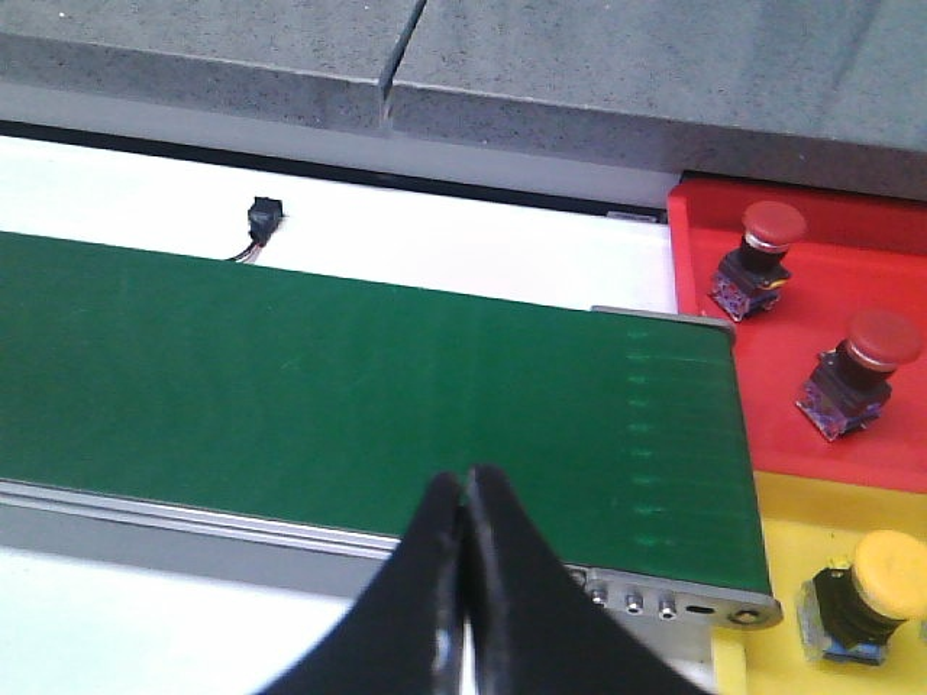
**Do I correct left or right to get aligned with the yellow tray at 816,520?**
right

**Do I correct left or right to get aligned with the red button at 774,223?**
right

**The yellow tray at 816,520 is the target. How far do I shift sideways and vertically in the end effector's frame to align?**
right: 18.8 cm; down: 16.1 cm

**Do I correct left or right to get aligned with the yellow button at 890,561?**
right

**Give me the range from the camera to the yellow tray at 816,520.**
roughly 38.8 cm

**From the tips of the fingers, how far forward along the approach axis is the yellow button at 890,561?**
roughly 14.9 cm

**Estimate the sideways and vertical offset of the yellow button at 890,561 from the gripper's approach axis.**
right: 17.4 cm; down: 12.3 cm

